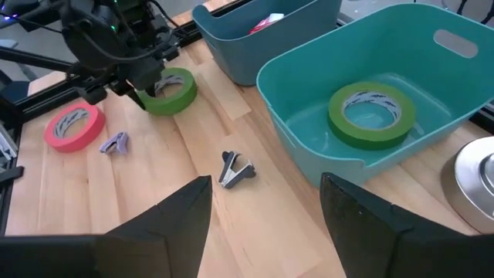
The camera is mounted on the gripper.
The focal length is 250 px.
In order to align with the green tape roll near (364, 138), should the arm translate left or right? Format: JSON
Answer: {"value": "right"}
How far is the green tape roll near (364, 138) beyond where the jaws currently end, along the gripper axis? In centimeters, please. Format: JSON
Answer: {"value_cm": 23.4}
